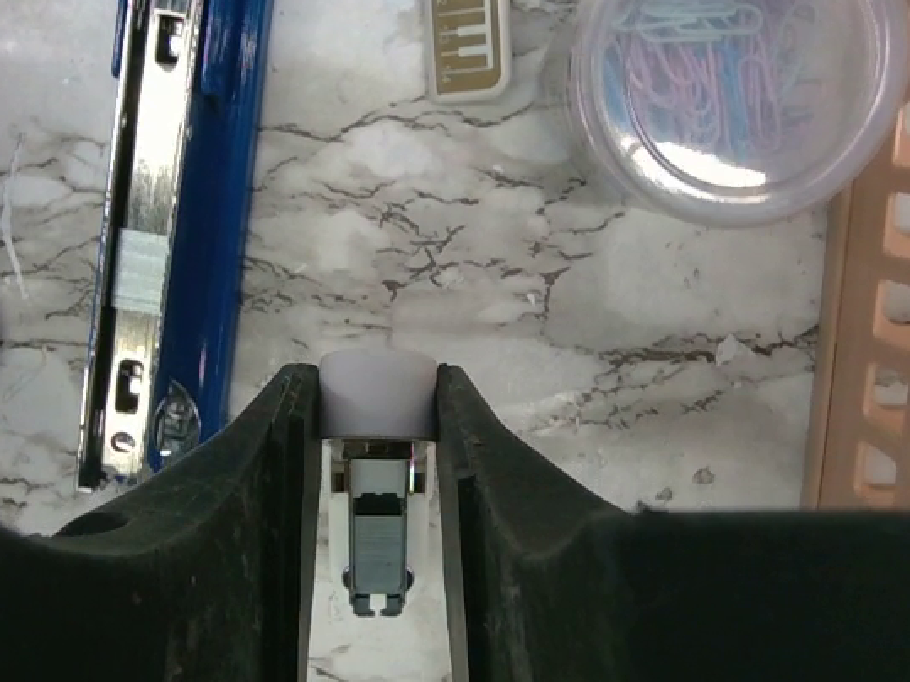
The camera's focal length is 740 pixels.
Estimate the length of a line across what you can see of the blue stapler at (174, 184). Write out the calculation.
Real size ≈ 3.5 cm
Edge pixels: (109, 180), (249, 189)
Apparent size = √((249 - 109)² + (189 - 180)²) = 140 px
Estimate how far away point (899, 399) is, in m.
0.178
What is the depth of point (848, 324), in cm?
18.8
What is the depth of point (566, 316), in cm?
19.6
